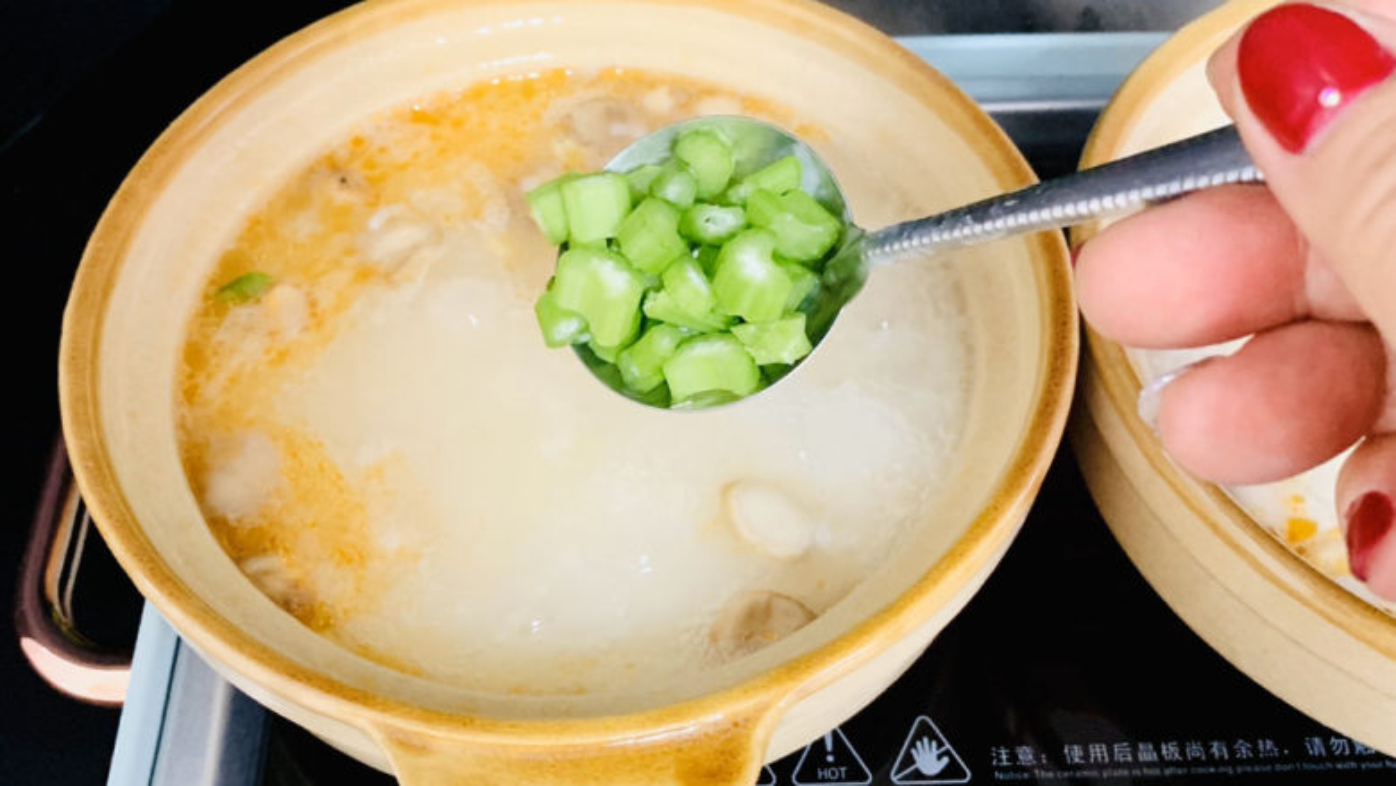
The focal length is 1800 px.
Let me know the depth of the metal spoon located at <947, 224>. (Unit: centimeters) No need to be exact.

29 centimetres

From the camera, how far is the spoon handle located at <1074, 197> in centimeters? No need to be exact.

27 centimetres

